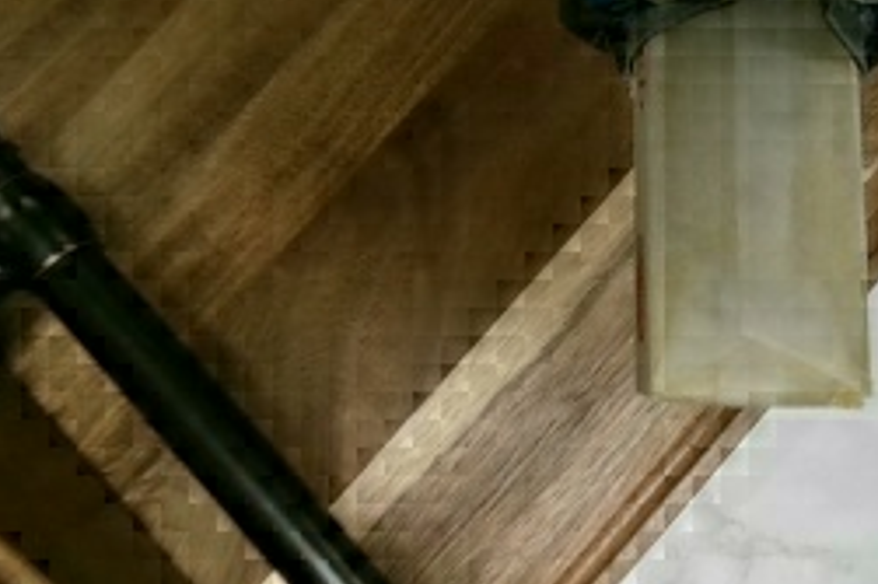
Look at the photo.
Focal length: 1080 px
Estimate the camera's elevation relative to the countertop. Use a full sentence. The camera is 15.6 inches above the countertop.
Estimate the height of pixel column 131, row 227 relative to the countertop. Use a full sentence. Pixel column 131, row 227 is 0.7 inches above the countertop.
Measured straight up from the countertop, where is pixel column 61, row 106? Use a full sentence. Relative to the countertop, the height of pixel column 61, row 106 is 0.7 inches.
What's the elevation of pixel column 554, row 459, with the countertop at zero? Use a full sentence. Measured up from the countertop, pixel column 554, row 459 is at 0.6 inches.
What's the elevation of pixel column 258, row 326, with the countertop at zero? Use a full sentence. Measured up from the countertop, pixel column 258, row 326 is at 0.7 inches.
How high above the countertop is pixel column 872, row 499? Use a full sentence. Relative to the countertop, the height of pixel column 872, row 499 is 0.0 inches.
